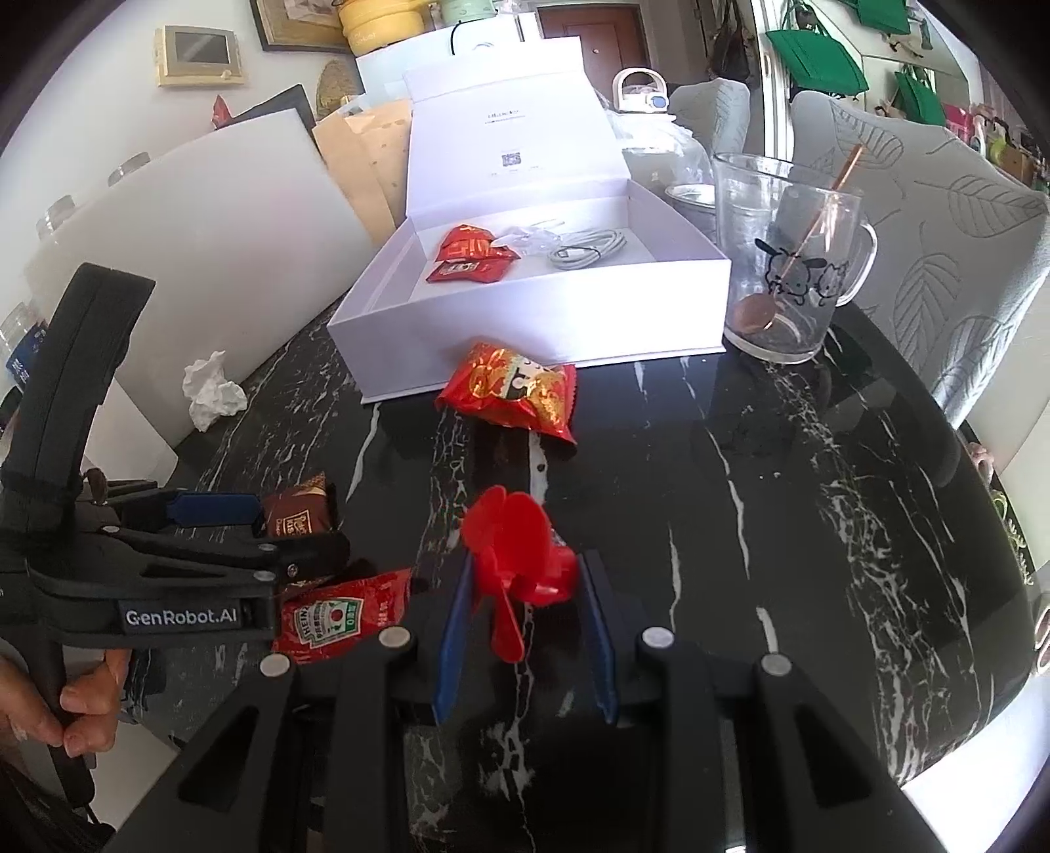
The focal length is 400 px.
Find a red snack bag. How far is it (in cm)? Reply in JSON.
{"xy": [501, 386], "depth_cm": 18.2}
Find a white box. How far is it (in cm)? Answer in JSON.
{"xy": [512, 134], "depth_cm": 33.4}
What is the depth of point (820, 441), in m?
0.161
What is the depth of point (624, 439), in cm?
18.6
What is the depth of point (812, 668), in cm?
10.1
